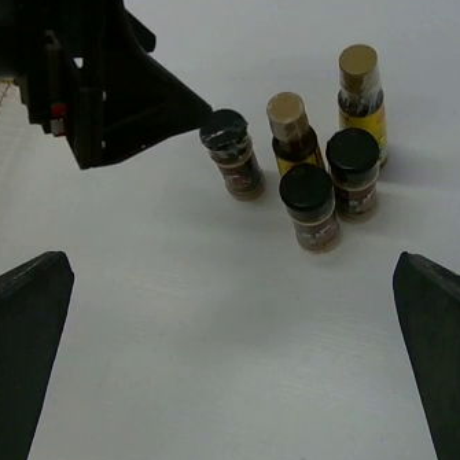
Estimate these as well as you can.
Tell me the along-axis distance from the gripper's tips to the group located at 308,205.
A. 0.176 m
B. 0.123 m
A
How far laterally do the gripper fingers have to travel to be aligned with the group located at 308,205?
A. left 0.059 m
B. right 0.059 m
B
